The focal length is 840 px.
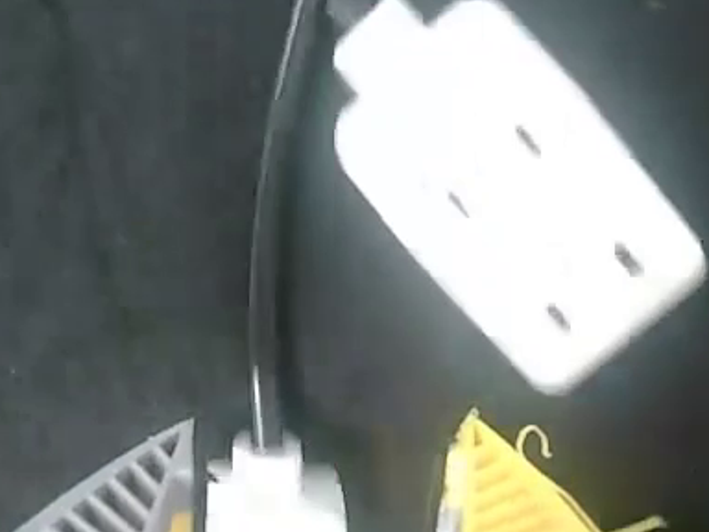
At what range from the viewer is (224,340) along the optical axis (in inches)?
5.36

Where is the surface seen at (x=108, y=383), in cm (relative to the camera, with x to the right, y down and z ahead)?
(-4.1, 2.0, 13.7)

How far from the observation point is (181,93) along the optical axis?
12.4 centimetres

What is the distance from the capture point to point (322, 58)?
0.124 meters

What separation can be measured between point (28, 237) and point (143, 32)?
3.6cm

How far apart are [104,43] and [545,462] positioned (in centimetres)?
10.0

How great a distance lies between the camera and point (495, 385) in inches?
5.60

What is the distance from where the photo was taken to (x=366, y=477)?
0.480ft

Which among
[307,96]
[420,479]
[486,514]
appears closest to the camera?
[486,514]

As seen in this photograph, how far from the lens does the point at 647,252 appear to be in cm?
11.9

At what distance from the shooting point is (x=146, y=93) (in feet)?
0.404

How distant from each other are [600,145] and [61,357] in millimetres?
88

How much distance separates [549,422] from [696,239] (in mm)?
37

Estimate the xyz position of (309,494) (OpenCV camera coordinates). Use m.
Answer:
(-0.007, 0.036, 0.129)

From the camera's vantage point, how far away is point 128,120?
0.124 meters

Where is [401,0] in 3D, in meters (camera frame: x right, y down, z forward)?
(0.006, -0.036, 0.119)

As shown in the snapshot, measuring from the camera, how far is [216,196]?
129mm

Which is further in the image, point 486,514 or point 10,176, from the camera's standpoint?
point 10,176

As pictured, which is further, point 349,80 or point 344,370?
point 344,370

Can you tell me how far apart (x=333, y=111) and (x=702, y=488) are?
0.305 ft

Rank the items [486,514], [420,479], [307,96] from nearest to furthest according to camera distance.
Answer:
[486,514] < [307,96] < [420,479]

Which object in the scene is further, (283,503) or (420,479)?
(420,479)

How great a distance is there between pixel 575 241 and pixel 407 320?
0.031 metres
